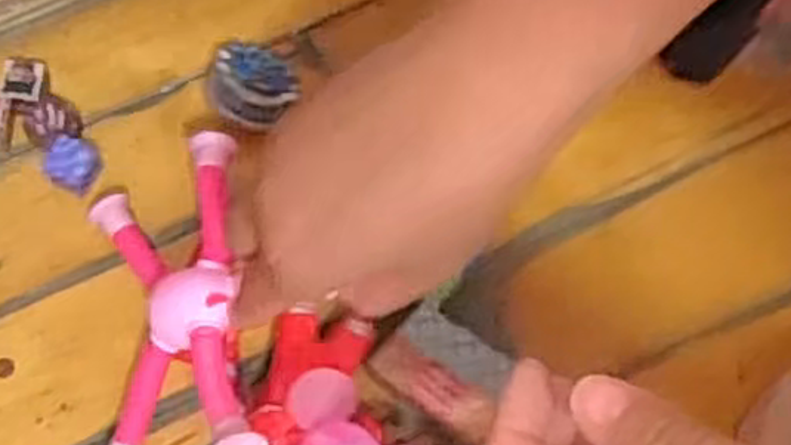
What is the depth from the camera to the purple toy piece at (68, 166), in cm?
53.3
